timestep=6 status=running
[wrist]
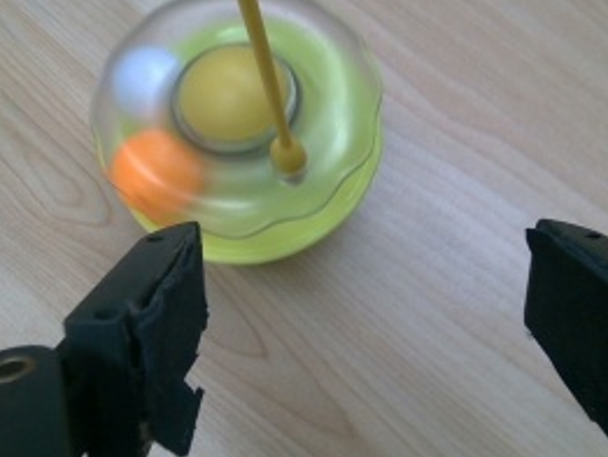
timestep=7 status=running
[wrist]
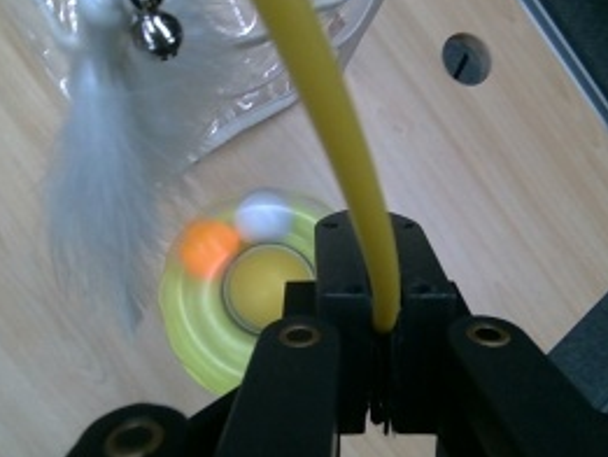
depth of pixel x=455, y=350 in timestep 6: 18.2 centimetres
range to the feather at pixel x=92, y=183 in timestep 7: 37.2 centimetres
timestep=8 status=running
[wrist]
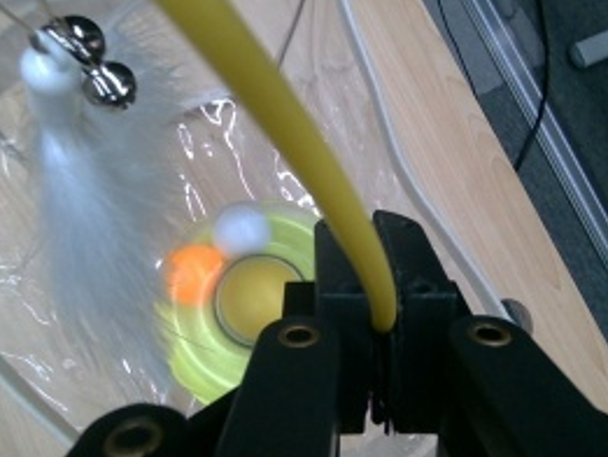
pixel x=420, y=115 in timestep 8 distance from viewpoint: 46.7 centimetres
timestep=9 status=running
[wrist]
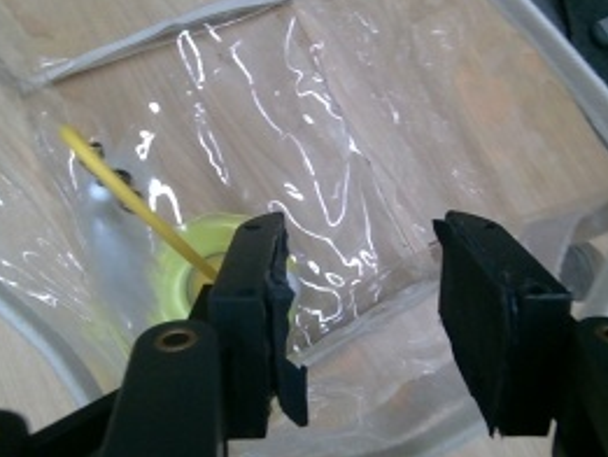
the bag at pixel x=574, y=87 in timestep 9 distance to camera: 15.5 centimetres
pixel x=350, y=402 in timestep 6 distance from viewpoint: 17.6 centimetres
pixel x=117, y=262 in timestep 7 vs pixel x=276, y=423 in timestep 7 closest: pixel x=276, y=423 in timestep 7
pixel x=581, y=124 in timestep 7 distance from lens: 47.0 centimetres
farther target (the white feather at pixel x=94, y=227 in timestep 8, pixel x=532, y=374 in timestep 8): the white feather at pixel x=94, y=227 in timestep 8
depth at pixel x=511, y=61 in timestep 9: 40.7 centimetres
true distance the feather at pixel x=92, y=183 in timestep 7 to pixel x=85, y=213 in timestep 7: 2.3 centimetres
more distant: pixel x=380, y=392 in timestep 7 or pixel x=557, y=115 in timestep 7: pixel x=557, y=115 in timestep 7
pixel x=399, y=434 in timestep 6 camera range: 17.4 centimetres
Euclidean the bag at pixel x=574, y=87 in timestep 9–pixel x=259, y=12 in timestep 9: 27.5 centimetres
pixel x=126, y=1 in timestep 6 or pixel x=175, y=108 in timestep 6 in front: pixel x=175, y=108 in timestep 6
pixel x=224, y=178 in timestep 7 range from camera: 39.3 centimetres
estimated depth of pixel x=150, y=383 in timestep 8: 38.6 centimetres
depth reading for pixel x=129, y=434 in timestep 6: 7.0 centimetres
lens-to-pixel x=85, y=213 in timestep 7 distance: 37.0 centimetres
